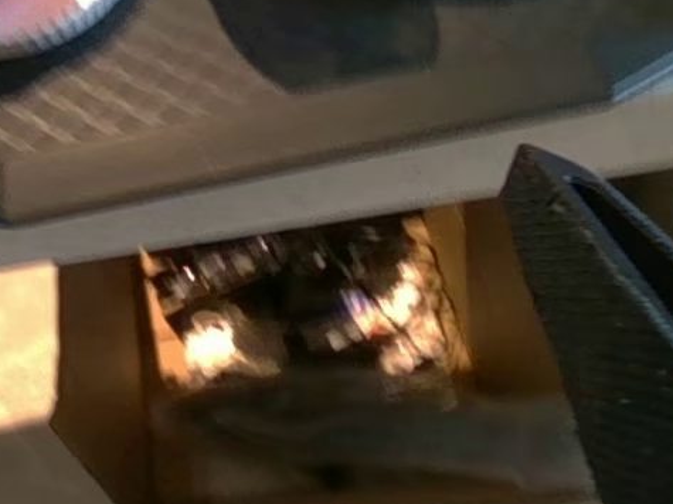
> What's the distance to pixel [46, 499] from the camera position? Answer in m. Just the number.
1.12
> Estimate how far pixel [422, 122] lies from pixel [374, 286] in the physical scene. Answer in m. Just the number.
0.97
> What distance separates pixel [422, 122] from the camera? Answer in m. Just the number.
0.31
